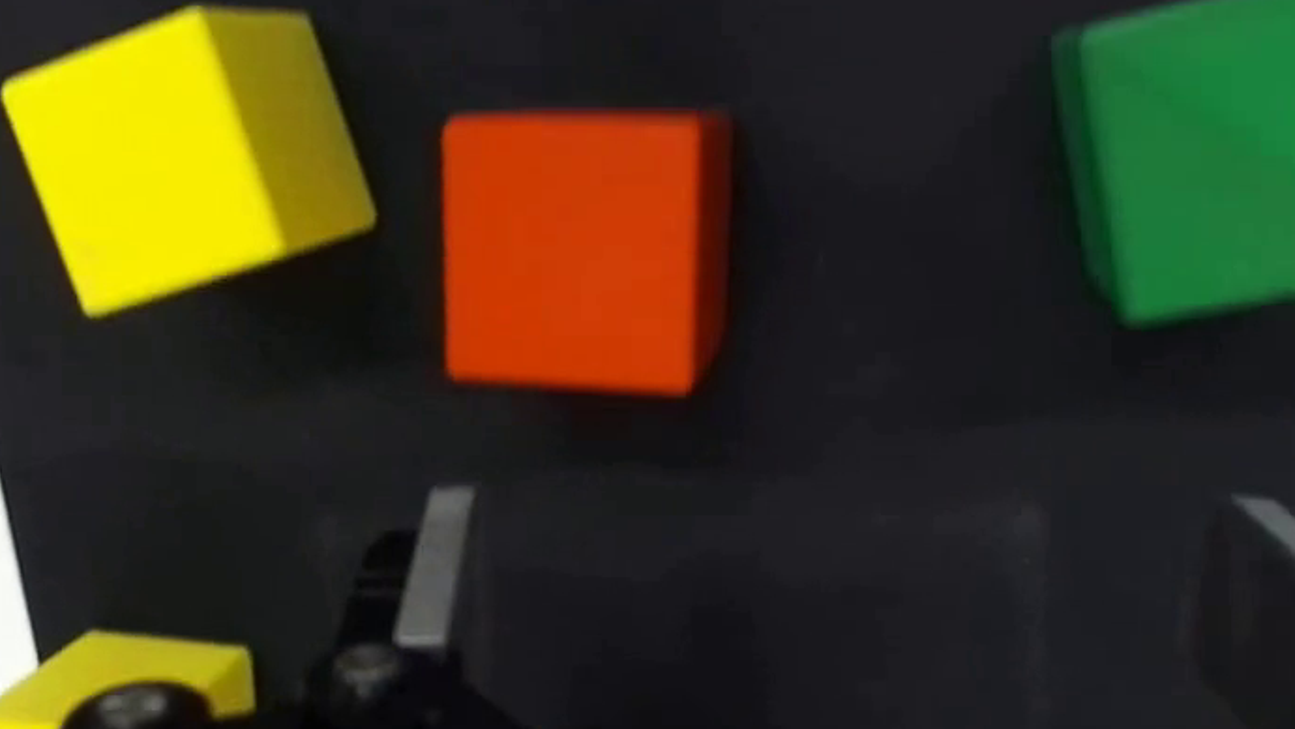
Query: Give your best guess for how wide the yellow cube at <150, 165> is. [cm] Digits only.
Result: 6.6
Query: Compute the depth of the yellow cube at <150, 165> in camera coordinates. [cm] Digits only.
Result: 27.1
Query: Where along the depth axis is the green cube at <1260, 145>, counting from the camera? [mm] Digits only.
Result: 222
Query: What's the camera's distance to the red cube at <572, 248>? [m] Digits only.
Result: 0.255
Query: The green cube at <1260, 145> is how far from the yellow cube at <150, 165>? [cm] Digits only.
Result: 20.2
